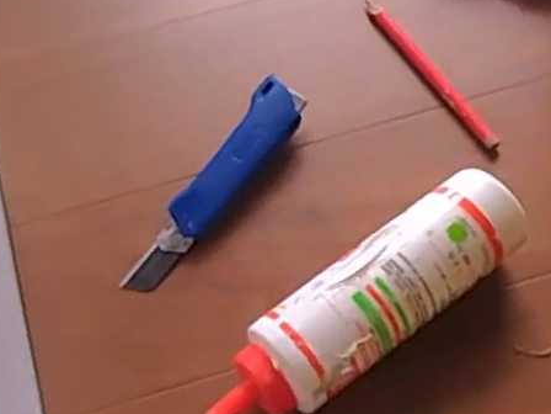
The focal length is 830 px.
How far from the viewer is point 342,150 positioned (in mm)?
563

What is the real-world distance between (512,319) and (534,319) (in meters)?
0.013

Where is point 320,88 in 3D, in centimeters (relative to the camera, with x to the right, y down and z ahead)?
(3.2, -8.5, 58.9)

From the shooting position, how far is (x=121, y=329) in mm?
499

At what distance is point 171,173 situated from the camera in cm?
55.5

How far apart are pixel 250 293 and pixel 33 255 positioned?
14.3 centimetres

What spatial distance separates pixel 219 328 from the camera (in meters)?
0.500

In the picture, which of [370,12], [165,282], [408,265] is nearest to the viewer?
[408,265]

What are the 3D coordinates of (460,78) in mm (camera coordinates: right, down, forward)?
(129, -90, 587)

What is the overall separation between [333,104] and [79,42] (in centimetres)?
20.0

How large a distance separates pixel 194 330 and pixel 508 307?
7.42 inches

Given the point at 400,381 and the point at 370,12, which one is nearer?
the point at 400,381

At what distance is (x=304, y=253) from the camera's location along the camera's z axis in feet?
1.716

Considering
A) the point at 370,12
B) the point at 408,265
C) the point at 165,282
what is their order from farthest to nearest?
the point at 370,12
the point at 165,282
the point at 408,265

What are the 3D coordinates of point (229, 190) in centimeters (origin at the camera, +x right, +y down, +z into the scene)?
(-3.0, -1.1, 53.1)

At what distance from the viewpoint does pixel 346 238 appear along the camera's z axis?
0.530 metres

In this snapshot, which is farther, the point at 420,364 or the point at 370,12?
the point at 370,12

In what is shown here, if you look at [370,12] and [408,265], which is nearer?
[408,265]

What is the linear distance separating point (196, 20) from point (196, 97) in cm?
7.1

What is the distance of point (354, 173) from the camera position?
55.4cm

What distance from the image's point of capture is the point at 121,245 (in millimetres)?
527

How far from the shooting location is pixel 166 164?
1.832ft

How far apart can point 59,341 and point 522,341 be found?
275 mm
